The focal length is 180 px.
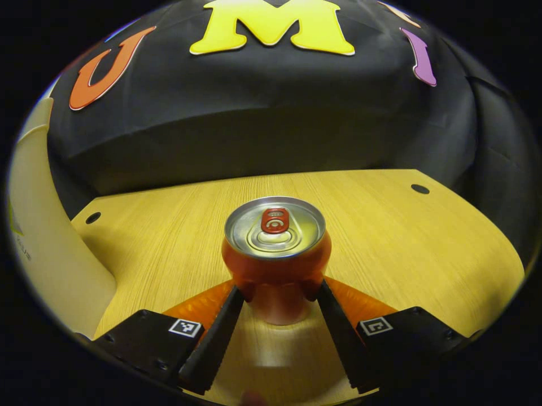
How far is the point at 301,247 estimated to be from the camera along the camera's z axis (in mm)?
81

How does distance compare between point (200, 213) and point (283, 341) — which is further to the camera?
point (200, 213)

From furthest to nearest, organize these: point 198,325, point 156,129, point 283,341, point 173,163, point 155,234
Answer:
point 173,163
point 156,129
point 155,234
point 283,341
point 198,325

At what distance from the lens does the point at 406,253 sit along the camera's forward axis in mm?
184

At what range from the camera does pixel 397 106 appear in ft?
0.975

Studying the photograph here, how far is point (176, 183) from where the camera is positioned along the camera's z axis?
1.299 feet

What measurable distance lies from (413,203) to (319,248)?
0.333 meters

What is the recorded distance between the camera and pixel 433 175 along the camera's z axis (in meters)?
0.437

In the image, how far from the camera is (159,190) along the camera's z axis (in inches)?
15.41

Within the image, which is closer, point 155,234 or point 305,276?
point 305,276

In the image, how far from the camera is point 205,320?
7.7 centimetres

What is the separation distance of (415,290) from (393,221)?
0.140 metres

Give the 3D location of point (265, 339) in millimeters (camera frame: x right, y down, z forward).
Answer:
(-8, 137, 116)

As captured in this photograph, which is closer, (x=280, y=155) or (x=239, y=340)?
(x=239, y=340)

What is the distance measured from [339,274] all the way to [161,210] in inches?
13.24

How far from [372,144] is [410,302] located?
15.29 inches

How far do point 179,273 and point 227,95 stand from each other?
34.1cm

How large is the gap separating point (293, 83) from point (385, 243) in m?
0.349

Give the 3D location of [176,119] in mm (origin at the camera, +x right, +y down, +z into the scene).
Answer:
(-192, -188, 290)

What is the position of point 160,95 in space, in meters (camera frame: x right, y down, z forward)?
(-0.231, -0.248, 0.252)

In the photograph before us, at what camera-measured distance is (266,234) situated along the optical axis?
8.9 cm

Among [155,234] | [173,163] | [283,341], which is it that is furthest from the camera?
[173,163]

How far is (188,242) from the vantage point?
0.240m
